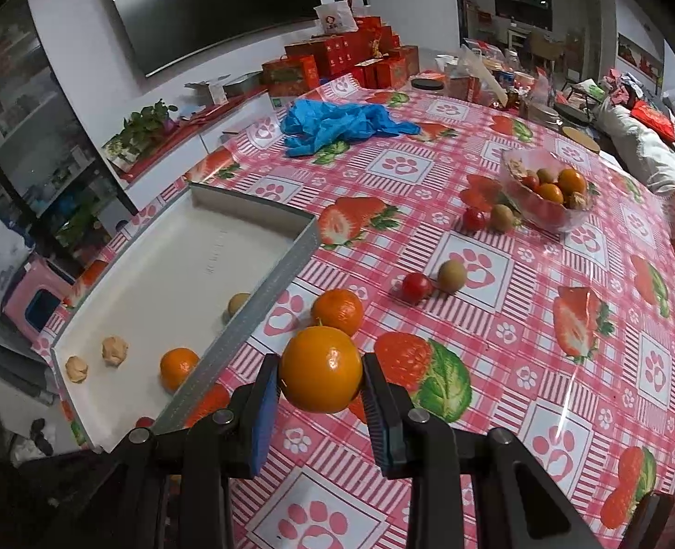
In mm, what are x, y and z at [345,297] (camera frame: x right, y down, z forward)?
(6, 16, 200)

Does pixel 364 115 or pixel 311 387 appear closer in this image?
pixel 311 387

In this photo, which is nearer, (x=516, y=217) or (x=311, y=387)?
(x=311, y=387)

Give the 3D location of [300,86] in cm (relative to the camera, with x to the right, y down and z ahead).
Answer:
(-21.6, -121.0, 153.8)

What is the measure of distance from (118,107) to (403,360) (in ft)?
6.12

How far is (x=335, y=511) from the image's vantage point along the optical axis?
13.7 cm

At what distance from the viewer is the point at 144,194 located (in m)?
1.25

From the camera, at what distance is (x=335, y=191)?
1.069 ft

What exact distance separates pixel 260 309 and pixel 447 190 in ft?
0.79

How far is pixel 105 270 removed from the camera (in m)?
0.26

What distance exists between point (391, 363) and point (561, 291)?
7.06 inches

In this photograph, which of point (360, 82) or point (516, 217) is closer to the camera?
point (516, 217)

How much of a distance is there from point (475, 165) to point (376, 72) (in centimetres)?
215.8

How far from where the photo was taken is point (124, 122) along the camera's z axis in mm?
1124

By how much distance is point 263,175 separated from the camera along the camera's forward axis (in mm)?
374

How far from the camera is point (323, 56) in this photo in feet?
4.94

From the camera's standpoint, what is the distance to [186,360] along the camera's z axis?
18.3cm

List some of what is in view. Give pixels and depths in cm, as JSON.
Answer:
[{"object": "orange", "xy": [320, 369], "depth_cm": 9.7}]
